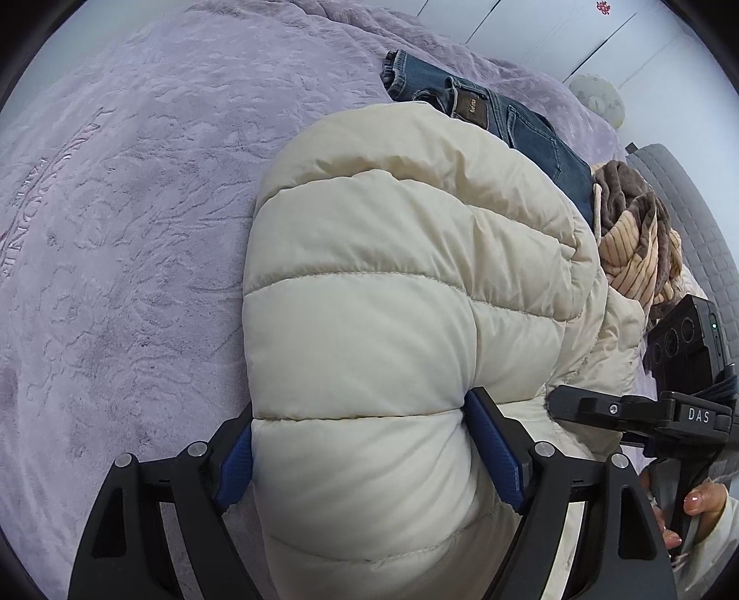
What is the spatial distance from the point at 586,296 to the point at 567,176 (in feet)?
1.231

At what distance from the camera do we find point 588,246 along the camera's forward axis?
13.5cm

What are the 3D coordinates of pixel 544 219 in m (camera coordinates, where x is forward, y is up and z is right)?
(0.126, 0.050, 0.092)

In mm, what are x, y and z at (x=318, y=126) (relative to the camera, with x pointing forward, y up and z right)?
(125, 98, -27)

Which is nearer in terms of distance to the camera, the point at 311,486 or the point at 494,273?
the point at 311,486

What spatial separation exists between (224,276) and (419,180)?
113 millimetres

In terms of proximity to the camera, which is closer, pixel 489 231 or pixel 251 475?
pixel 251 475

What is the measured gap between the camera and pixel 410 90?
0.998 feet

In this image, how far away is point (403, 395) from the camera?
0.085 metres

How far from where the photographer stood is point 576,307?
0.426 feet

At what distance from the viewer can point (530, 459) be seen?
0.211ft

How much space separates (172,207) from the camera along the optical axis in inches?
5.47

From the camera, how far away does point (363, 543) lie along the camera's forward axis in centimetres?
6.6

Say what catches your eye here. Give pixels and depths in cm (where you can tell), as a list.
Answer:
- purple bedspread (138, 231): 12.5 cm
- brown striped garment (637, 240)
- cream puffer jacket (392, 286): 9.6 cm
- grey quilted panel (693, 208)

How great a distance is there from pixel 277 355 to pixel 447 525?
0.264 ft

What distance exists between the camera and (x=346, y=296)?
9.2 centimetres

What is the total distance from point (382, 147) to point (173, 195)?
13.7cm

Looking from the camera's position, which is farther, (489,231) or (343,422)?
(489,231)
